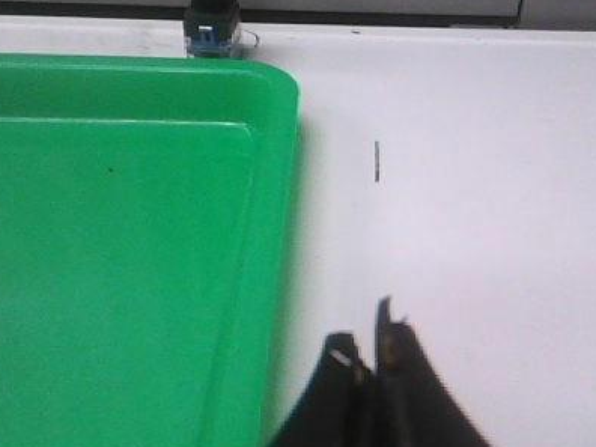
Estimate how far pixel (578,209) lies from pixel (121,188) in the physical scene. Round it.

23 cm.

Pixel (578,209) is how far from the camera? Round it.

36 cm.

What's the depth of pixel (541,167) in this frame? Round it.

39 cm.

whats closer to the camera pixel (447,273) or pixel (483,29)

Pixel (447,273).

